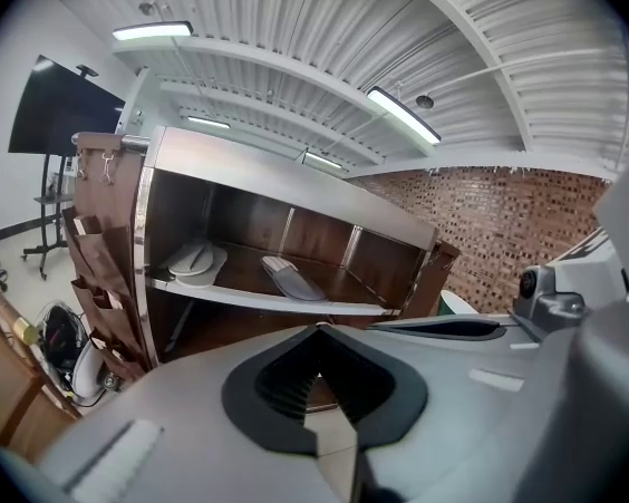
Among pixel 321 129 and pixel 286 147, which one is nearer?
pixel 321 129

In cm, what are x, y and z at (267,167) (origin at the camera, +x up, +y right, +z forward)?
(14.9, -8.4, 27.3)

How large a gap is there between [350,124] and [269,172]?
351.9 cm

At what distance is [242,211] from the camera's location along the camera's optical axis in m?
0.67

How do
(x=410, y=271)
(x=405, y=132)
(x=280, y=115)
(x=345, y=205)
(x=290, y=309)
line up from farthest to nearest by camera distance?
(x=280, y=115) > (x=405, y=132) > (x=410, y=271) > (x=290, y=309) > (x=345, y=205)

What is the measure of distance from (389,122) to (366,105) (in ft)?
1.44

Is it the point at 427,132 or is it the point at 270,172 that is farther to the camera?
the point at 427,132

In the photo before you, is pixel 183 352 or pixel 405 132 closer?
pixel 183 352

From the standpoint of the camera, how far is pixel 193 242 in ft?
1.63

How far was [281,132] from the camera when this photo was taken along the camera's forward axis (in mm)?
3894

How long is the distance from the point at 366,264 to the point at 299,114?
145.78 inches

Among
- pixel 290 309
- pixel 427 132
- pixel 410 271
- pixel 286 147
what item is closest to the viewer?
pixel 290 309

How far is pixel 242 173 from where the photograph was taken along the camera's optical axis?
264 millimetres

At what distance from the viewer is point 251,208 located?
67.6 cm

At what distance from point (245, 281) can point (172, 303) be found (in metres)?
0.30

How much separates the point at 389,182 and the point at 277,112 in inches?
112.91

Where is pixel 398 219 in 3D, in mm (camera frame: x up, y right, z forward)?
(81, 214, 396)

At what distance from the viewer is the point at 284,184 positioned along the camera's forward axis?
0.29 meters

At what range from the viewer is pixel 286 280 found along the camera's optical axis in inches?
17.81

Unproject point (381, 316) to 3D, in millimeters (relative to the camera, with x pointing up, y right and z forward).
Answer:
(-245, 253, 589)

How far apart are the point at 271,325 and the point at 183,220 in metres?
0.55

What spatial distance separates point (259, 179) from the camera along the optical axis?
0.906ft

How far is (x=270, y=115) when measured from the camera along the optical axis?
3.03m
